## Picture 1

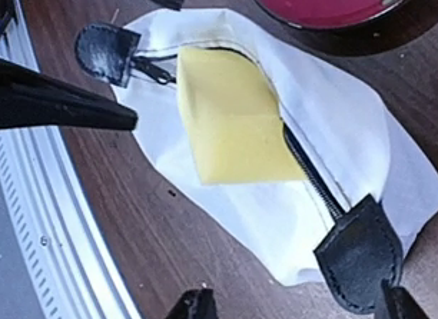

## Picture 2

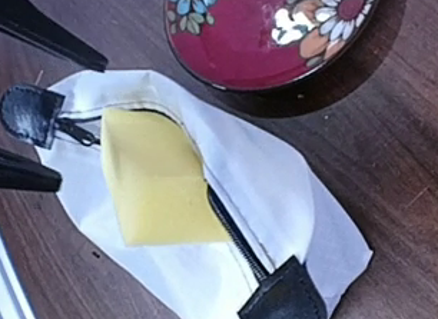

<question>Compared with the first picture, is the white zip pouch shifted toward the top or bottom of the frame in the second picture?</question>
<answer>bottom</answer>
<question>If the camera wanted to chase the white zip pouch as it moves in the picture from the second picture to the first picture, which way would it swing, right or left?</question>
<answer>right</answer>
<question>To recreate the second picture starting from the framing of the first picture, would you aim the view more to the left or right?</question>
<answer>right</answer>
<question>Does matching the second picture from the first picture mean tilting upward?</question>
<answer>yes</answer>
